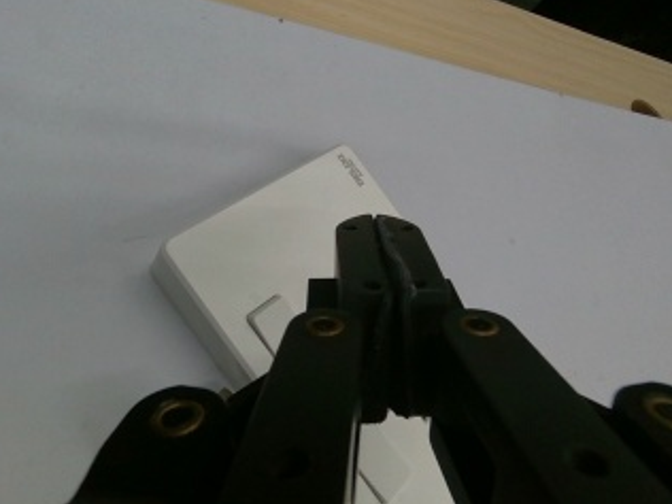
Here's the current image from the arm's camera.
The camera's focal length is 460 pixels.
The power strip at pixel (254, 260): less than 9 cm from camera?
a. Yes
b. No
b
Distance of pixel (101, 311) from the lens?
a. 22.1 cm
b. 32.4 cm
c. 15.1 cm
c
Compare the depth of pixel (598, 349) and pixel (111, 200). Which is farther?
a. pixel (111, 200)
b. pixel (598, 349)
b
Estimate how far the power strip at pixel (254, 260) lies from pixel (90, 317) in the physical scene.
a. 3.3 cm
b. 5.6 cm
b
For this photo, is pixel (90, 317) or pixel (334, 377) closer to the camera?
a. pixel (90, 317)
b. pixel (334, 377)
b
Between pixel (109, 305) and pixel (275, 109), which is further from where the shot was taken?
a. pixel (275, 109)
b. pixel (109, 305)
a
